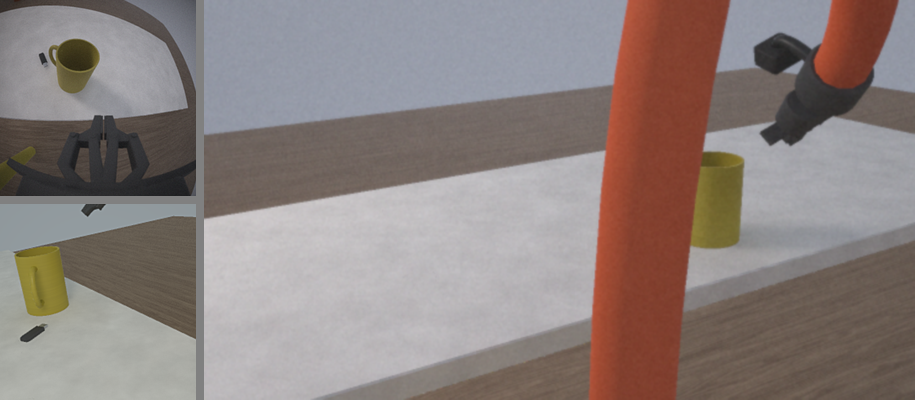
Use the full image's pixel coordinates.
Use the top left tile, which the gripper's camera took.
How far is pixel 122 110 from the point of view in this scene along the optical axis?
0.951ft

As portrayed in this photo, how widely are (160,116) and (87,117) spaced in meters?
1.462

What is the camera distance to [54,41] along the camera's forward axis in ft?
0.904

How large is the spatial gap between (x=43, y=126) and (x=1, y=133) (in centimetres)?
50.0

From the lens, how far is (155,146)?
1109mm

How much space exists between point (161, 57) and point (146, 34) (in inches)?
8.05

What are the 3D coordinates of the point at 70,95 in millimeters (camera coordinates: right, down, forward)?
(-72, -7, 251)

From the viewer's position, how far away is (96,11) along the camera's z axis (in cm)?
40.6

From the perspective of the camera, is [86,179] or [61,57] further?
[86,179]

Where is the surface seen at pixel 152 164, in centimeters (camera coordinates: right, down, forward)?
(76.3, 96.4, 101.6)

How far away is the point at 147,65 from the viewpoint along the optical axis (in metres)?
0.399

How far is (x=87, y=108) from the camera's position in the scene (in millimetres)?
256

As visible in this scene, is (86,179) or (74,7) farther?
(86,179)

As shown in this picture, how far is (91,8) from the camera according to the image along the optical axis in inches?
59.48

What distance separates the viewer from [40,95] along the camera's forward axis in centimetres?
22.4

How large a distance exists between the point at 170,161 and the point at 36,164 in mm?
2031

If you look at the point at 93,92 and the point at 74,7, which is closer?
the point at 93,92

